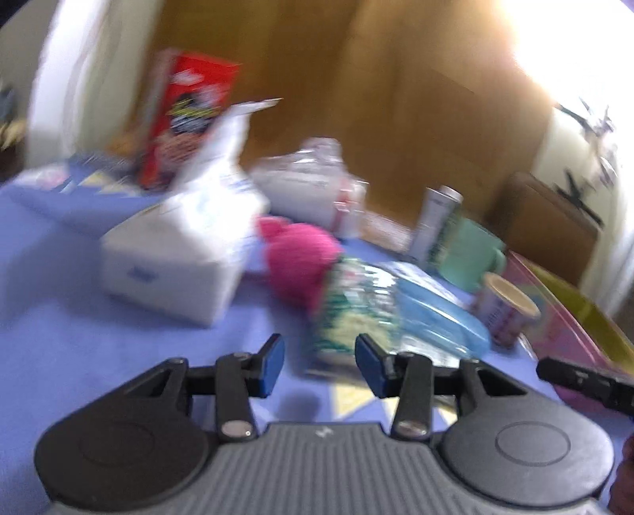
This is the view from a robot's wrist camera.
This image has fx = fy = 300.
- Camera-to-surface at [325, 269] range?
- Estimated at 0.207 m.
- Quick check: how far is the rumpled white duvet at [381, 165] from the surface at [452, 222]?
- I can't find the rumpled white duvet in this picture.
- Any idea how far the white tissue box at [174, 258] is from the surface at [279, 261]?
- I get 0.079 m.
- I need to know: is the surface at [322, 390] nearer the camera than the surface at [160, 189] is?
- Yes
